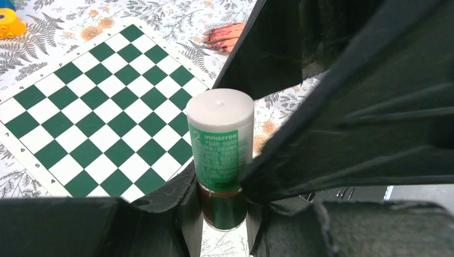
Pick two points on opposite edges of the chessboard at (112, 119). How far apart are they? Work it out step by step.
Physical size: about 33.5 cm
Edges: (28, 170), (198, 69)
Size in pixels = sqrt((198 - 28)^2 + (170 - 69)^2) = 198 px
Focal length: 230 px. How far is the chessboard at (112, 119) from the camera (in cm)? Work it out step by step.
Distance = focal length * physical size / size in pixels = 230 * 33.5 / 198 = 38.9 cm
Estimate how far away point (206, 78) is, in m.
0.472
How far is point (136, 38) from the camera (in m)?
0.480
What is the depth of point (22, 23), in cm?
43.7
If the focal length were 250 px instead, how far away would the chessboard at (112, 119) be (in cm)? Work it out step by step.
Distance = focal length * physical size / size in pixels = 250 * 33.5 / 198 = 42.3 cm
